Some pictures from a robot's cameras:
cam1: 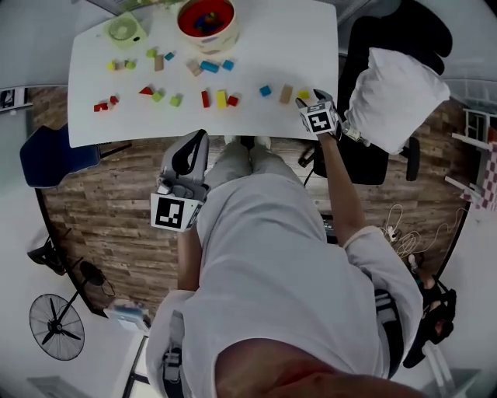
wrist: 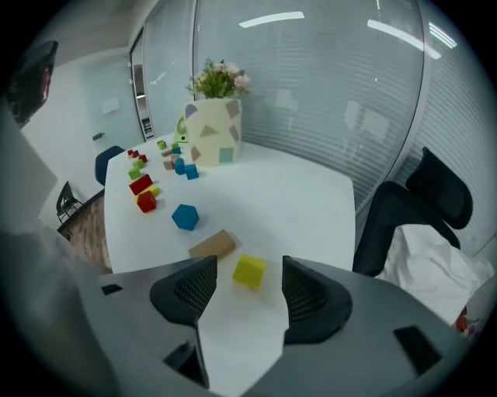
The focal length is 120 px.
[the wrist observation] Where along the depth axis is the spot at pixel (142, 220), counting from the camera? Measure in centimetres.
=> 18.6
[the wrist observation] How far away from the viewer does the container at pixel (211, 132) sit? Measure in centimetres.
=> 28.0
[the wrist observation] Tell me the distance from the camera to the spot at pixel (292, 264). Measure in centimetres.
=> 7.5
